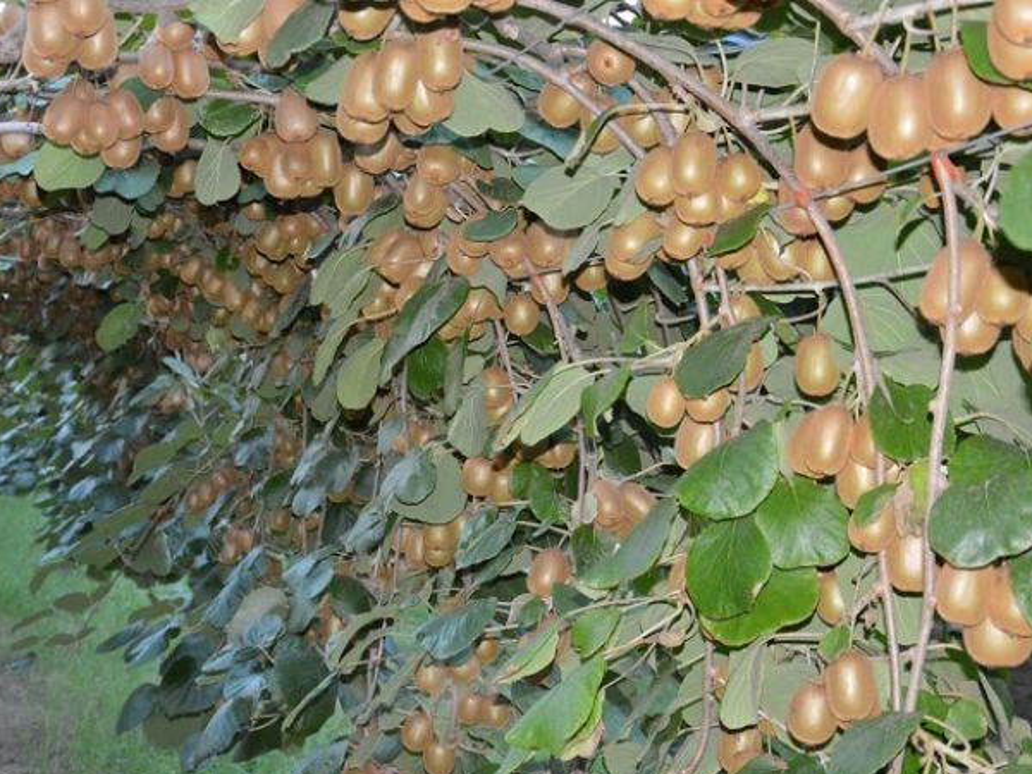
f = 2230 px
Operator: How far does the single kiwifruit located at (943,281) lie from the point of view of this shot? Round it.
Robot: 173 cm
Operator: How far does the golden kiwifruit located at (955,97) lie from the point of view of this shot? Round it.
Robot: 168 cm
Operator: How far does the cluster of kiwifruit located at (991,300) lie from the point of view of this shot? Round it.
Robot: 173 cm
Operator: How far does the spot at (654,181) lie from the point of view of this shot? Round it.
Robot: 198 cm
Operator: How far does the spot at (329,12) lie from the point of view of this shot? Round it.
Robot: 192 cm
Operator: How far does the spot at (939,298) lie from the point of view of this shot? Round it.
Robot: 173 cm
